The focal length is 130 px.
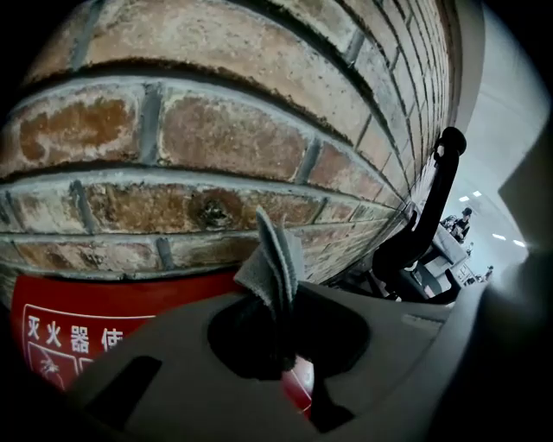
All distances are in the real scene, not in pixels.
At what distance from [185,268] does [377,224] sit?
62.6 cm

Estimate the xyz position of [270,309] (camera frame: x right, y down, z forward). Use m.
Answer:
(-0.006, 0.063, 0.080)

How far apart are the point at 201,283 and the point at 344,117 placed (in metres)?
0.214

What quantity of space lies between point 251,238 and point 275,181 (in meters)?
0.073

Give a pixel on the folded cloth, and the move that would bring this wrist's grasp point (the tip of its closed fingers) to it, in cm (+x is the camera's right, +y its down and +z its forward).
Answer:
[272,259], offset (-1.2, -2.8, -3.0)

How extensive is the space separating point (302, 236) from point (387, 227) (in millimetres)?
969

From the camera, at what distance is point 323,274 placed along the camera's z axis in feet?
1.827

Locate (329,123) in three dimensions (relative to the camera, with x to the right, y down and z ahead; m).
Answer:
(0.045, -0.086, 0.097)

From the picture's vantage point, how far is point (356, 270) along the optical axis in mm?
1042

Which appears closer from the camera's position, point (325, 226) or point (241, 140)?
point (241, 140)

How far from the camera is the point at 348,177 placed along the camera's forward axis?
0.163 m

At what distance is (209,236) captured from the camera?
11.7 centimetres

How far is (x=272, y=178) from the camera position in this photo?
0.362ft

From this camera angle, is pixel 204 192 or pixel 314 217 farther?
pixel 314 217

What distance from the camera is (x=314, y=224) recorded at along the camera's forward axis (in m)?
0.198

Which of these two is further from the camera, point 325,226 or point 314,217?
point 325,226

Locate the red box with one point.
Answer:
(96,324)

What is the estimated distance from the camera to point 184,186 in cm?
7.8

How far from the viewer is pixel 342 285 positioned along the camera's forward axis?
0.792 m
